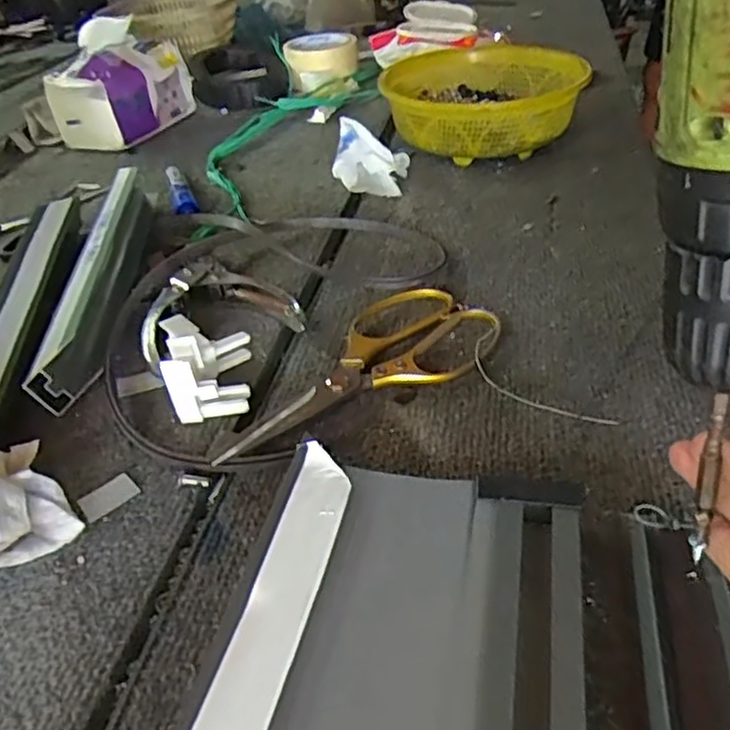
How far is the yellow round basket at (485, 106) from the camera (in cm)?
66.7
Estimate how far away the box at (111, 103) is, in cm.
77.0
